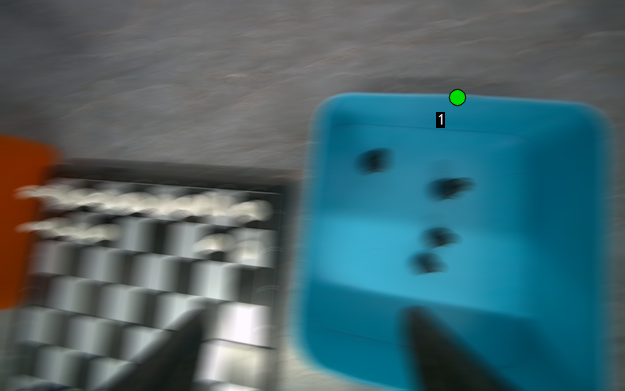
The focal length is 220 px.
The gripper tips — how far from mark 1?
16cm away.
